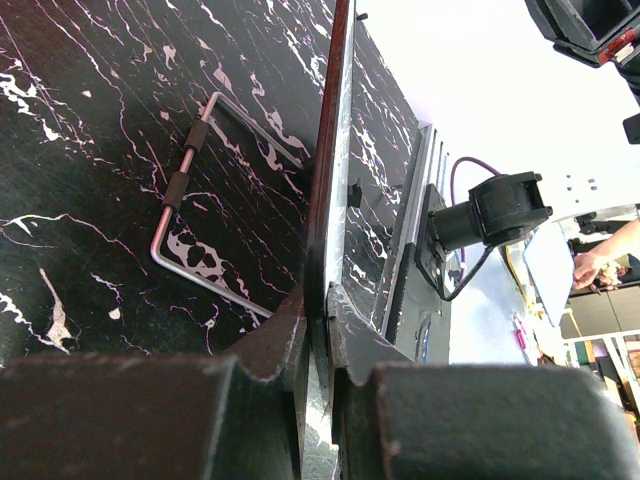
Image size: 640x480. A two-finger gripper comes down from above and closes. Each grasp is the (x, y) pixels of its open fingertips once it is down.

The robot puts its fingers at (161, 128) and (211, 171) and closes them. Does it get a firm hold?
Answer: Yes

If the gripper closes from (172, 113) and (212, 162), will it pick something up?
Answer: Yes

